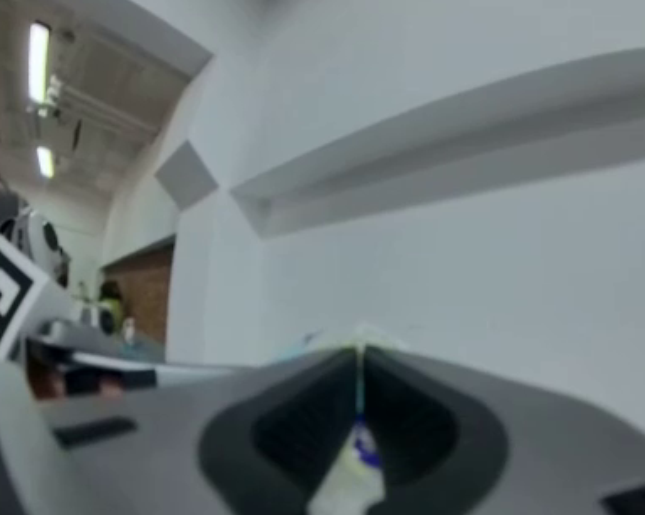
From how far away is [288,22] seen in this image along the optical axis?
34.74 inches

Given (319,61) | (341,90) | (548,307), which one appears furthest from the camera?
(319,61)

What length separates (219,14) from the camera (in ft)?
3.004

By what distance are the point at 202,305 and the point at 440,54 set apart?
936 millimetres

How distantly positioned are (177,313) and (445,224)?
0.988 metres

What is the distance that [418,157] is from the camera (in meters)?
0.571

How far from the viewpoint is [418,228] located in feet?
1.821

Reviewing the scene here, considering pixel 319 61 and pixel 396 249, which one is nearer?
pixel 396 249

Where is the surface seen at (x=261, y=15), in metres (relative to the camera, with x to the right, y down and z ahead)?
(-0.409, -1.398, 1.110)

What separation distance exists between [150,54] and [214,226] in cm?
221.5

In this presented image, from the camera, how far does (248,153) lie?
0.811m

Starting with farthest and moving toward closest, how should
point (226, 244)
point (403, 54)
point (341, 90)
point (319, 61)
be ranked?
1. point (226, 244)
2. point (319, 61)
3. point (341, 90)
4. point (403, 54)

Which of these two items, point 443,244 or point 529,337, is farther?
point 443,244

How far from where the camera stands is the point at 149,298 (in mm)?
1911

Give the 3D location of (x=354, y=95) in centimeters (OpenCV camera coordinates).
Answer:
(7.0, -39.2, 53.5)

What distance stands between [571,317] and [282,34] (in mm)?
1402

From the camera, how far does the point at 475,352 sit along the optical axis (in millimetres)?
443

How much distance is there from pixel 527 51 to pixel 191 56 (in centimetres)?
130.4

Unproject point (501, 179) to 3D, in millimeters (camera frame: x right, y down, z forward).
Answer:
(375, -160, 438)

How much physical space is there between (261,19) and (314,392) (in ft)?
5.881

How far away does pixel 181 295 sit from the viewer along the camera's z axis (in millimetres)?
942

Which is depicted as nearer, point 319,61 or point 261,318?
point 319,61

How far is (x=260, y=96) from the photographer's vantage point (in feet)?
2.803
